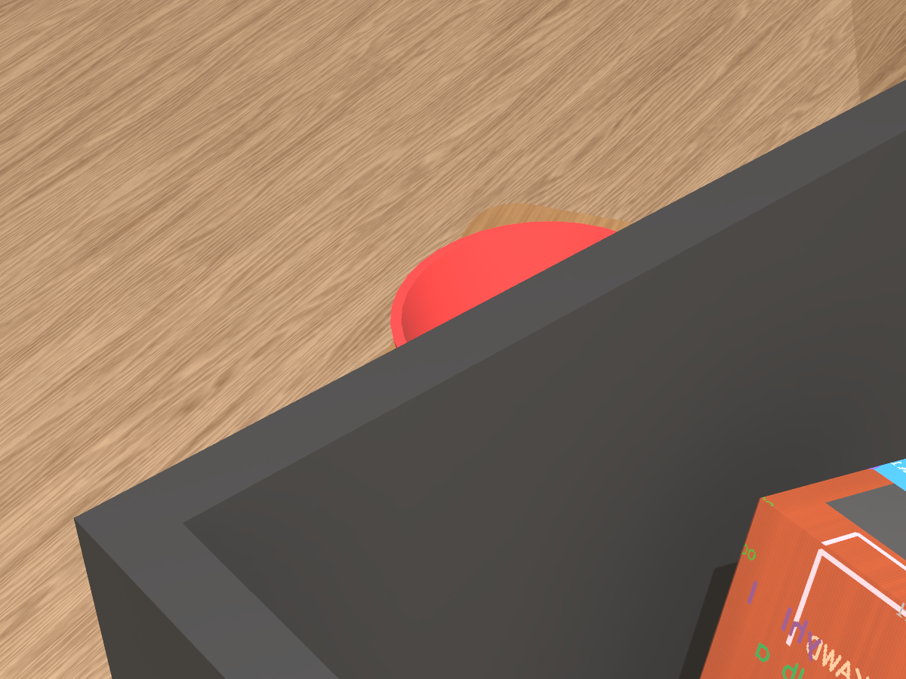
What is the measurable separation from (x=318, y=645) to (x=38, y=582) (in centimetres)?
148.8

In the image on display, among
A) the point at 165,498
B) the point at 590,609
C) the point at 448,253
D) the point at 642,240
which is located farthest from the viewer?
the point at 448,253

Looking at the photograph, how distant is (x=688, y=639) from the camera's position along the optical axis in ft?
1.333

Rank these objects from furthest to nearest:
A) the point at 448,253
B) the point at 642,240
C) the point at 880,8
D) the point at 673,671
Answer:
1. the point at 880,8
2. the point at 448,253
3. the point at 673,671
4. the point at 642,240

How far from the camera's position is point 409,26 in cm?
246.5

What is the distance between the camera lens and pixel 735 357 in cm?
36.9

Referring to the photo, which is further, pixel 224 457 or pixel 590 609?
pixel 590 609

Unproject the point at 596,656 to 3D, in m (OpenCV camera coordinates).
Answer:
(0.027, 0.059, 0.388)

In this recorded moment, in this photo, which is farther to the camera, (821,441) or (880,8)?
(880,8)

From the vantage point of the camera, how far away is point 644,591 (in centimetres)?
38.8

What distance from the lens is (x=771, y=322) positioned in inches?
14.61

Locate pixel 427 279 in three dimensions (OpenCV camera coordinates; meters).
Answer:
(-0.007, -0.017, 0.583)

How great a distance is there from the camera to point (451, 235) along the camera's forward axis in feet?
7.000

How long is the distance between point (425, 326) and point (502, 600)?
0.758 feet

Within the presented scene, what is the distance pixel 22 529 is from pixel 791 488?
4.921 ft

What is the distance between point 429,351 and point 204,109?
2.055 meters

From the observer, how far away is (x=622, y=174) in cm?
220.0

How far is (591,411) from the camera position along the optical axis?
0.350 meters

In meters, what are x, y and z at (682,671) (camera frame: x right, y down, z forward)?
(0.045, 0.066, 0.411)

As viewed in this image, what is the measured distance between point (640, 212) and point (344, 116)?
379mm

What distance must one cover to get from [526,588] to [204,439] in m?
1.564

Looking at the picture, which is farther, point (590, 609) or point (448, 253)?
point (448, 253)

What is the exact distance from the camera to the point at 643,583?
386 millimetres
